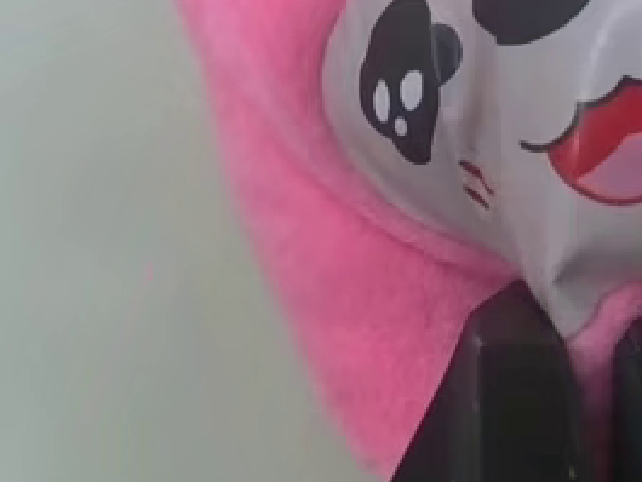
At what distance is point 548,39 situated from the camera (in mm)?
75

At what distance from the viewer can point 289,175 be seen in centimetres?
11.0

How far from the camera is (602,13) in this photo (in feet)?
0.238

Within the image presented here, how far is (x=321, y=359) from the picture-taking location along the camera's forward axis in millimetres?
118

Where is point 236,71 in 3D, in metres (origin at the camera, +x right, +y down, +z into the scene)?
(-0.009, -0.020, 0.113)

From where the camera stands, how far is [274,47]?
4.33 inches

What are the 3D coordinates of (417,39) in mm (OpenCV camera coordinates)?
(9, -19, 89)

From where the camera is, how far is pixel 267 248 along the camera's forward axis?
0.117 meters

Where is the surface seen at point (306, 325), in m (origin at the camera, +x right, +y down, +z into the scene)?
(-0.002, 0.010, 0.117)

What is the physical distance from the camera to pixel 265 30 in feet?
0.362

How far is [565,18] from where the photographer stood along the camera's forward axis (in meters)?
0.074

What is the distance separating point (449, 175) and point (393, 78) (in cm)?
1.2

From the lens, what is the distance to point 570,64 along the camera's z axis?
73 mm
